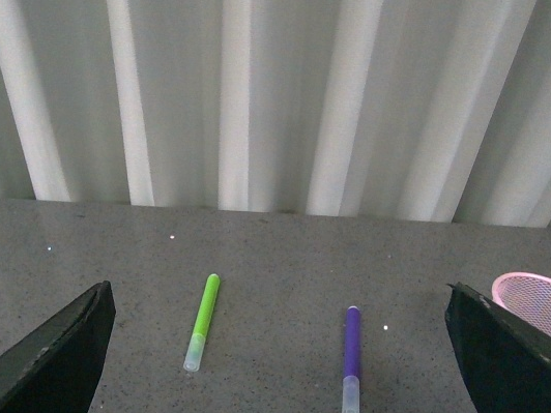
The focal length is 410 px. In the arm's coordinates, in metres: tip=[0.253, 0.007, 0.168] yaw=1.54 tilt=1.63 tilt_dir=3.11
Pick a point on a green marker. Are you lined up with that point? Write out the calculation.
Green marker: at (196, 346)
Where the gripper would land if it went straight down: below the picture
Offset right in the picture ≈ -0.044 m
Offset up in the picture ≈ 0.240 m
Picture right, in the arm's axes = (cos(yaw), sin(yaw)) = (cos(1.54), sin(1.54)) = (0.031, 1.000)
Picture up, in the arm's axes = (-sin(yaw), cos(yaw)) = (-1.000, 0.031)
Move = offset right × picture right + offset up × picture up = -0.044 × (0.031, 1.000) + 0.240 × (-1.000, 0.031) = (-0.241, -0.037) m
Goal = tip + move = (0.253, 0.007) + (-0.241, -0.037) = (0.012, -0.030) m
Length of the move = √((-0.241)² + (-0.037)²) = 0.244 m
Lined up (within 0.02 m)? 0.244 ≥ 0.02, so no
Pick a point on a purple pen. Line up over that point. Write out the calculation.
Purple pen: at (353, 318)
Where the gripper would land if it went straight down: below the picture
Offset right in the picture ≈ 0.130 m
Offset up in the picture ≈ 0.284 m
Picture right, in the arm's axes = (cos(yaw), sin(yaw)) = (cos(1.54), sin(1.54)) = (0.031, 1.000)
Picture up, in the arm's axes = (-sin(yaw), cos(yaw)) = (-1.000, 0.031)
Move = offset right × picture right + offset up × picture up = 0.130 × (0.031, 1.000) + 0.284 × (-1.000, 0.031) = (-0.280, 0.139) m
Goal = tip + move = (0.253, 0.007) + (-0.280, 0.139) = (-0.027, 0.146) m
Length of the move = √((-0.280)² + 0.139²) = 0.313 m
Lined up before moving (within 0.02 m)? 0.313 ≥ 0.02, so no
